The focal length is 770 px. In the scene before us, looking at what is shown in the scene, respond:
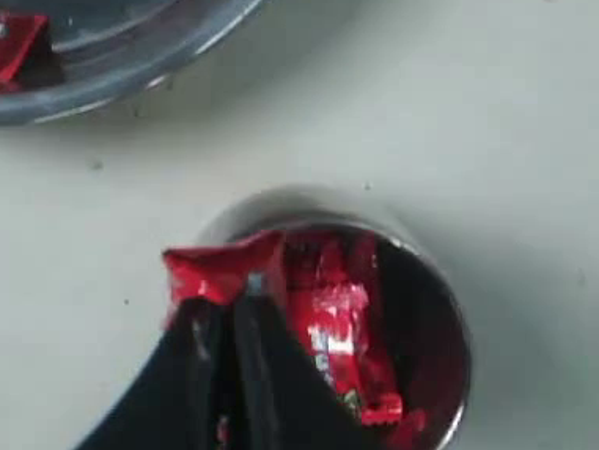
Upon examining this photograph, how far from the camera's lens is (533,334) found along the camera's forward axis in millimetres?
266

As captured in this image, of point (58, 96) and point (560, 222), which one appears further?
point (560, 222)

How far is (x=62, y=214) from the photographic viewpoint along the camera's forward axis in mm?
249

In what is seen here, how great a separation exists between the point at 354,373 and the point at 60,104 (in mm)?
105

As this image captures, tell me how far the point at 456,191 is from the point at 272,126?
6.3 cm

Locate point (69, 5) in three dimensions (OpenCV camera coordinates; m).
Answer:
(-0.073, -0.070, 0.238)

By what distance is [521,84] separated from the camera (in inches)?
10.03

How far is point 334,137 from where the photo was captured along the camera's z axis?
25.2 centimetres

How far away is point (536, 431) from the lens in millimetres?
271

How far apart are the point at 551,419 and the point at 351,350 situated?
0.347 ft

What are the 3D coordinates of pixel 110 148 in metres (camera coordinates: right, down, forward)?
(-0.061, -0.025, 0.247)

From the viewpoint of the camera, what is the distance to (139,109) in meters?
0.246

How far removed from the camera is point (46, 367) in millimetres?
255

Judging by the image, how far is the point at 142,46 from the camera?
21.7 centimetres

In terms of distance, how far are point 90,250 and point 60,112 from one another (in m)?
0.058

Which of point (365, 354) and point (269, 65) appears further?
point (269, 65)

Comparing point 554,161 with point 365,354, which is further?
point 554,161

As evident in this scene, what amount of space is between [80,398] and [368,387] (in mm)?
108

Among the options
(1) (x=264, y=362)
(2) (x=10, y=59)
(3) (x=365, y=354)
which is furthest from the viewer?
(2) (x=10, y=59)

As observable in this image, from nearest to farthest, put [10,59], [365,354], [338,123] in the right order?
[365,354], [10,59], [338,123]

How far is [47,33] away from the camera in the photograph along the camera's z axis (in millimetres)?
236

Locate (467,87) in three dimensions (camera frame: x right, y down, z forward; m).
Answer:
(0.054, -0.045, 0.254)

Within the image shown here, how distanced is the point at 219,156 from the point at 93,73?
54 mm
